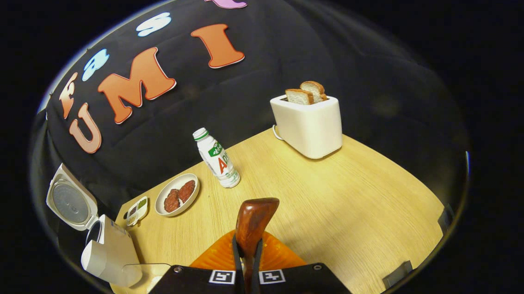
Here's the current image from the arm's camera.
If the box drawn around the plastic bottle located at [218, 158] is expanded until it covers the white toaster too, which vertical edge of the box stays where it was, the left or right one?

left

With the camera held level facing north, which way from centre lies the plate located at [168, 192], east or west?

west

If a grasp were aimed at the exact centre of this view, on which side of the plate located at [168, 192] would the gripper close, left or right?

right

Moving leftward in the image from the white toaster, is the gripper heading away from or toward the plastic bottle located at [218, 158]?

toward

